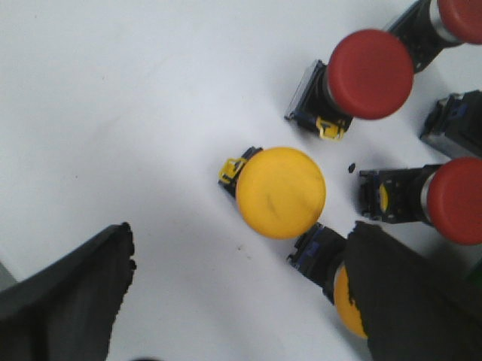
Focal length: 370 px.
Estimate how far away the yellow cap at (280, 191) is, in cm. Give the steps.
Actual size ≈ 3.8 cm
Endpoints: (280, 147), (280, 238)
Size in pixels = 238 - 147 = 91 px
Depth = focal length × actual size / size in pixels = 370 × 3.8 / 91 = 15.5 cm
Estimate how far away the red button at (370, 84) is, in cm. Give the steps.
Actual size ≈ 3.8 cm
Endpoints: (370, 29), (370, 119)
Size in pixels = 119 - 29 = 90 px
Depth = focal length × actual size / size in pixels = 370 × 3.8 / 90 = 15.6 cm
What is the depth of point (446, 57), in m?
0.25
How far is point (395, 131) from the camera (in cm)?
24.0
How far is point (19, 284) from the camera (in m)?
0.08
